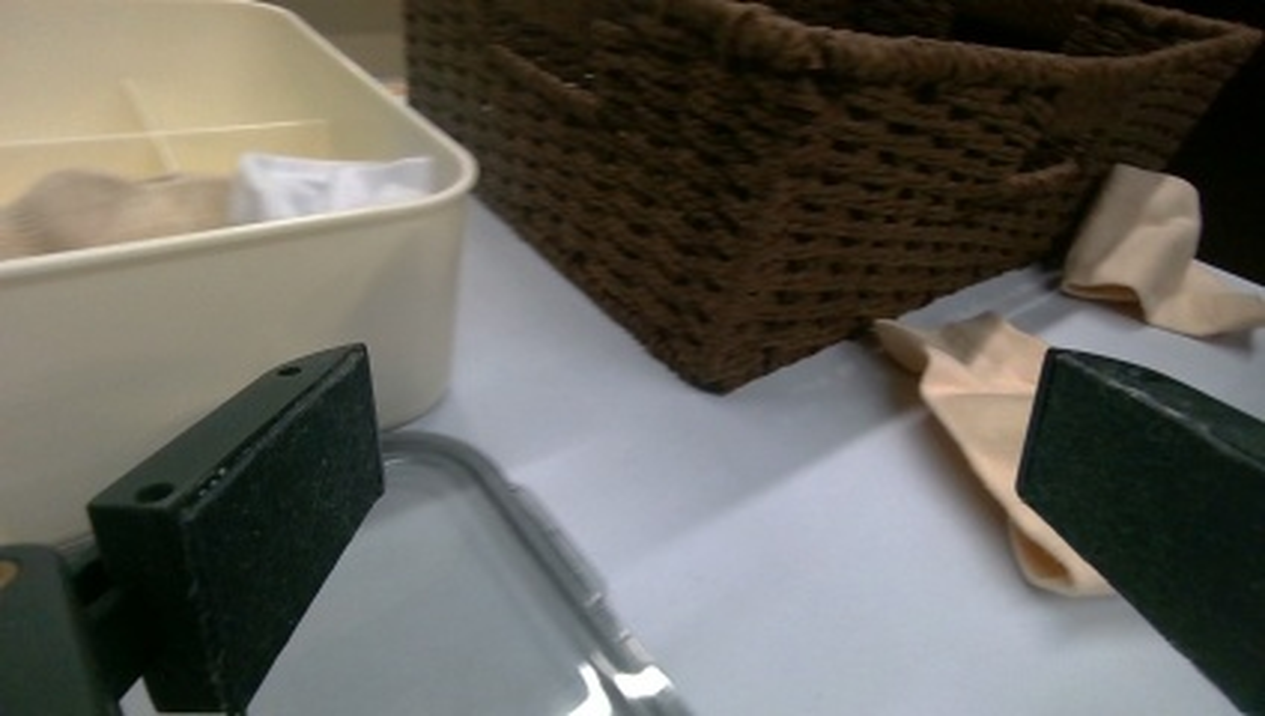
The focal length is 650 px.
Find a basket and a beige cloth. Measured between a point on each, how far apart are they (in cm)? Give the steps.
Basket: pixel (789, 162), depth ≈ 17.5 cm
Beige cloth: pixel (1132, 258), depth ≈ 32.7 cm
Gap across the image ≈ 21.4 cm
Depth gap = 32.7 - 17.5 = 15.2 cm
Distance = √(gap across the image² + depth gap²) = √(21.4² + 15.2²) = 26.2 cm
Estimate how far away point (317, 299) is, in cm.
15.0
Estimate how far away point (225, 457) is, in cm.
6.0
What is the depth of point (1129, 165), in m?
0.360
